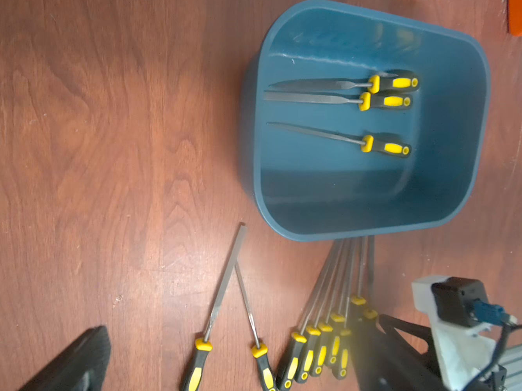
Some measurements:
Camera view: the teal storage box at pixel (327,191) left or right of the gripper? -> right
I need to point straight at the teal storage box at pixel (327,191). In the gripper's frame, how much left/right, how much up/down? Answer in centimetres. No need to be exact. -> right: 10, down: 5
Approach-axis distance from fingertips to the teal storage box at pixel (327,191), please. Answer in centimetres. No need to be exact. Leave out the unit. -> 19
